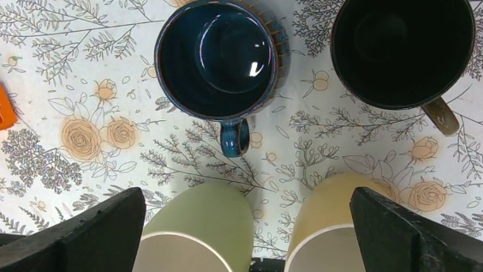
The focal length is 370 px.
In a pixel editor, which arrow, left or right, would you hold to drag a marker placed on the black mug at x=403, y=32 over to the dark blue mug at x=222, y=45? left
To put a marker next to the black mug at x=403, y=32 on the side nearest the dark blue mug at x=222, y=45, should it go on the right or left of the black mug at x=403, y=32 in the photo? left
